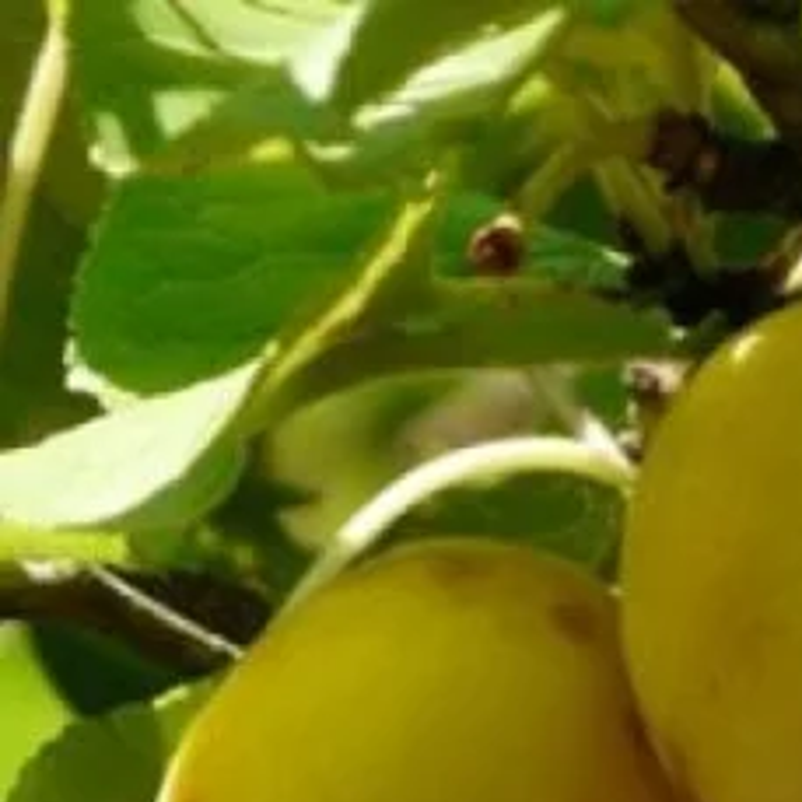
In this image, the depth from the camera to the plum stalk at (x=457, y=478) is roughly 16.6 inches.
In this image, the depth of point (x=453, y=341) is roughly 16.2 inches.
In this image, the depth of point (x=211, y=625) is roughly 18.0 inches.
